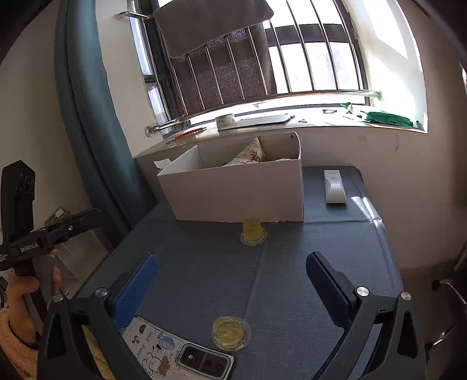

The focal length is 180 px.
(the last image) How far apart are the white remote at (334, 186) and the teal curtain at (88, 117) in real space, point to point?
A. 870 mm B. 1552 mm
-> A. 870 mm
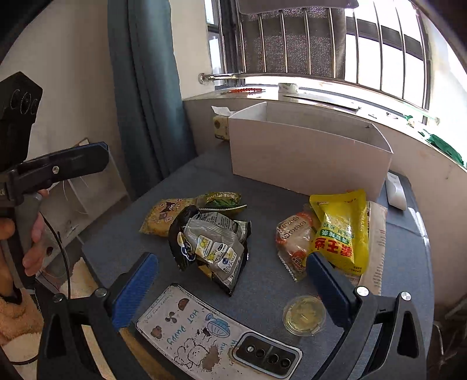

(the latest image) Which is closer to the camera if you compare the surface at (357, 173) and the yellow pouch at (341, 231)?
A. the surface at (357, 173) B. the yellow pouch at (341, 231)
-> B. the yellow pouch at (341, 231)
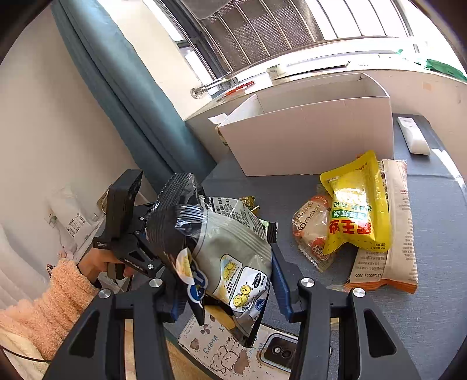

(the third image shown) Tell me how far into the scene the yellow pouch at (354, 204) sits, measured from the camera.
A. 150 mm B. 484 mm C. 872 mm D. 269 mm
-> A. 150 mm
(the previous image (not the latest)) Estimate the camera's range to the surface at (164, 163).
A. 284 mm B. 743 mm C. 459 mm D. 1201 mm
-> B. 743 mm
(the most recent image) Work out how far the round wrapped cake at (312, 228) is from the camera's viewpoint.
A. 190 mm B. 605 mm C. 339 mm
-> A. 190 mm
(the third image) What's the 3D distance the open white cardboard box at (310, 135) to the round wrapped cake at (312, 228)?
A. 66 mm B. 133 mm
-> B. 133 mm
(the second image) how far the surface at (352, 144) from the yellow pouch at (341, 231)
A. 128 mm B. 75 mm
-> A. 128 mm
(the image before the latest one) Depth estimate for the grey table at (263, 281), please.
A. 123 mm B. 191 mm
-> B. 191 mm
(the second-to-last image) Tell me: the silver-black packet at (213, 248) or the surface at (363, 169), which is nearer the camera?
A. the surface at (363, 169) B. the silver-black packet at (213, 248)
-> B. the silver-black packet at (213, 248)
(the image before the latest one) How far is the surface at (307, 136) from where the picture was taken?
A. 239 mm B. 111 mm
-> A. 239 mm
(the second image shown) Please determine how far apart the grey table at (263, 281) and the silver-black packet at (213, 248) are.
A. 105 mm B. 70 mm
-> B. 70 mm
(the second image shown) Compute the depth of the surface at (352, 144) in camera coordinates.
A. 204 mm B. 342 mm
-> A. 204 mm
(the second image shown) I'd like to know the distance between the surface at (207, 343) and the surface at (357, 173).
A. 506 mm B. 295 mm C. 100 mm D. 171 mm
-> B. 295 mm
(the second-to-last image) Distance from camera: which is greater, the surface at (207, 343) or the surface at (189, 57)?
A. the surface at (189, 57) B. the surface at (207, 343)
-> A. the surface at (189, 57)
